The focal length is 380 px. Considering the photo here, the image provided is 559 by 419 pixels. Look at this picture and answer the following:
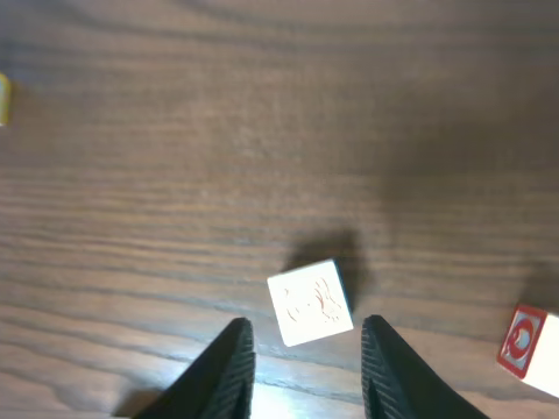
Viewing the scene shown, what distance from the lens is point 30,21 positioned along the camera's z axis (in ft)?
0.81

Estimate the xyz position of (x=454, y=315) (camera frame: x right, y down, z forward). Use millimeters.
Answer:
(86, 52, 179)

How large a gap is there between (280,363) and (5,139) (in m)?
0.21

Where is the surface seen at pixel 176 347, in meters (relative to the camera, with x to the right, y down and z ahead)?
(-0.054, 0.073, 0.202)

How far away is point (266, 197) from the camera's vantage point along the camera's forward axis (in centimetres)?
20.4

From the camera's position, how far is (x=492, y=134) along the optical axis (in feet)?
0.61

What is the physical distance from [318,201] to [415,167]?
0.05m

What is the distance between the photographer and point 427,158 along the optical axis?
0.19 meters

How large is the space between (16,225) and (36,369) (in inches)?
3.25

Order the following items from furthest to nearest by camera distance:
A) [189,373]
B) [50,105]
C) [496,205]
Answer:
[50,105] → [496,205] → [189,373]

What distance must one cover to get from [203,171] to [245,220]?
0.04m

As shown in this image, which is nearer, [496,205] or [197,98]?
[496,205]

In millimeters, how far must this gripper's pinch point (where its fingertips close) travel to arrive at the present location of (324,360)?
103

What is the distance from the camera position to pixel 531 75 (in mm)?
186

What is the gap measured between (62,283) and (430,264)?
0.20 meters

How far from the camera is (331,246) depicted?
7.64 inches

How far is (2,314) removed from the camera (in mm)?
223

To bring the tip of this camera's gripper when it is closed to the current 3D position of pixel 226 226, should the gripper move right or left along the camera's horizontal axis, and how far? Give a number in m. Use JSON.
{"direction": "left", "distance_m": 0.034}

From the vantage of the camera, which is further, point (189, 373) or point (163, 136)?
point (163, 136)

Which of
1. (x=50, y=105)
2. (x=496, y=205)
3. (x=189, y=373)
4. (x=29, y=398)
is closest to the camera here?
(x=189, y=373)

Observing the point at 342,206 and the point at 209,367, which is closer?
the point at 209,367

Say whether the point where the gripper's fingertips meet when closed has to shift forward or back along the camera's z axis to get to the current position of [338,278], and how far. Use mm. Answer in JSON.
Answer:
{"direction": "forward", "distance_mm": 68}

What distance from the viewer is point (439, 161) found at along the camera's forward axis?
7.45 inches

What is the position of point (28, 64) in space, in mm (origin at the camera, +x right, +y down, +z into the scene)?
(-155, -90, 242)

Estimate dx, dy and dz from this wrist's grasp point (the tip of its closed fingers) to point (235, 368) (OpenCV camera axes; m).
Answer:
(-0.016, 0.002, -0.008)

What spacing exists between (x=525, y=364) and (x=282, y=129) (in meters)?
0.16

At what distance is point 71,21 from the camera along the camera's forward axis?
0.788 feet
